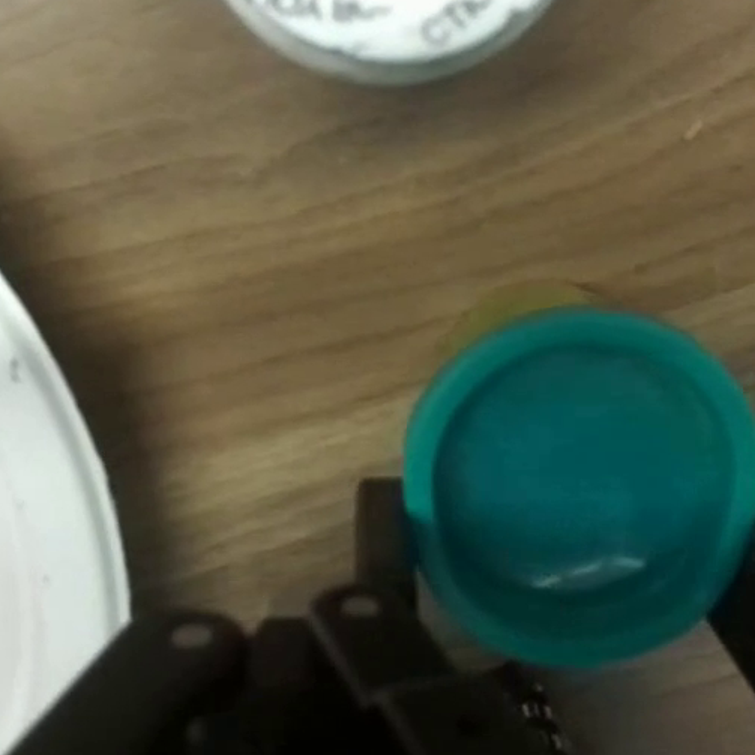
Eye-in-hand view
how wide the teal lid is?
0.050 metres
